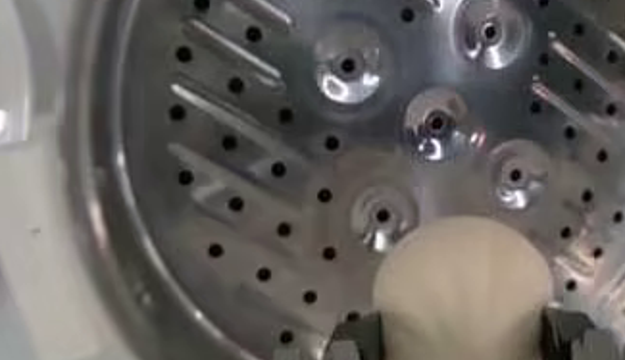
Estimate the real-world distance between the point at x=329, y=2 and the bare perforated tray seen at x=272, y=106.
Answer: The distance is about 53 mm.
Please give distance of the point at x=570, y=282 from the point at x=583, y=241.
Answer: That's roughly 24 mm.
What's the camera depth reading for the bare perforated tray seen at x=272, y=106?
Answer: I'd estimate 290 mm.
